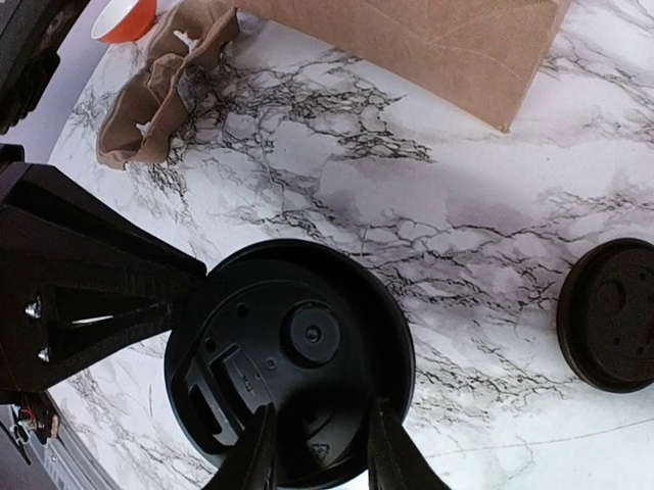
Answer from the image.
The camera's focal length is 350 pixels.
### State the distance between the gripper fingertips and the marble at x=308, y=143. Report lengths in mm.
about 207 millimetres

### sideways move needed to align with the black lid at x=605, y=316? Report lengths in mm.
right: 149 millimetres

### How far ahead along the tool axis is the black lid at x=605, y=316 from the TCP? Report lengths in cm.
about 4.6 centimetres

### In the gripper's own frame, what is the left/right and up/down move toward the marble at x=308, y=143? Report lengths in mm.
left: 8 millimetres, up: 41 millimetres

